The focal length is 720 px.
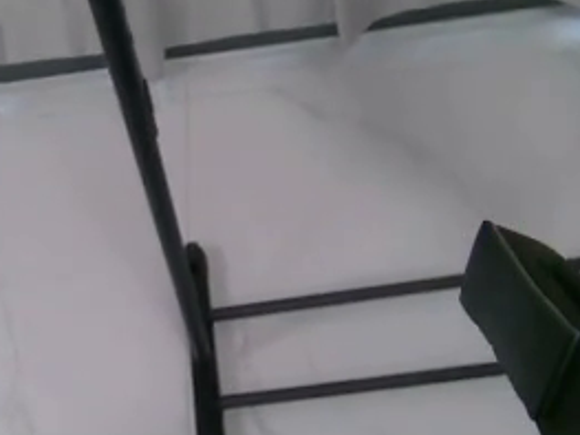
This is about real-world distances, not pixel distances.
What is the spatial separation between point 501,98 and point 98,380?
81.4cm

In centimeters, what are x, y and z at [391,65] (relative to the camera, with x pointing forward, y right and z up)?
(136.8, 17.0, 27.0)

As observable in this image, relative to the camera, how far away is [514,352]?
202 mm

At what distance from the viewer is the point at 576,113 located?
4.192ft

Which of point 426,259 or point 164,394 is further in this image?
point 426,259

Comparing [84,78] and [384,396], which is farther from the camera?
[84,78]

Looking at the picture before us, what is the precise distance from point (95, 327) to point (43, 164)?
37.1cm

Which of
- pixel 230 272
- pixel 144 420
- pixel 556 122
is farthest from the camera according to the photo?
pixel 556 122

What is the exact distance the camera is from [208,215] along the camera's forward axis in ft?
3.86

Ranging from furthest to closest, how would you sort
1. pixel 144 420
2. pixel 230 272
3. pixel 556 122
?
pixel 556 122
pixel 230 272
pixel 144 420

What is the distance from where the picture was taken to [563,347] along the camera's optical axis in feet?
0.60

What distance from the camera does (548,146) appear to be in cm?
123.8

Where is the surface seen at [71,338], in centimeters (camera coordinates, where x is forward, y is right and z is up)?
(103.9, -33.1, -18.4)

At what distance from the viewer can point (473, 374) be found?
99.7cm

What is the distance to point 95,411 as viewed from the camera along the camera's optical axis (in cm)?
96.8

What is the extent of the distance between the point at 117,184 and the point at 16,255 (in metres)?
0.21

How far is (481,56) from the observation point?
4.499 ft

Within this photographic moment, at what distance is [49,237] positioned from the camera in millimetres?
1158

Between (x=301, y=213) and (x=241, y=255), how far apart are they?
0.12 meters

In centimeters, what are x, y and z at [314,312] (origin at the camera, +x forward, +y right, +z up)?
(106.0, 3.0, -13.8)

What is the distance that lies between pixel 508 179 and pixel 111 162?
64.8 cm

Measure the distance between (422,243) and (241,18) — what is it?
1.851ft

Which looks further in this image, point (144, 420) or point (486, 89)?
point (486, 89)
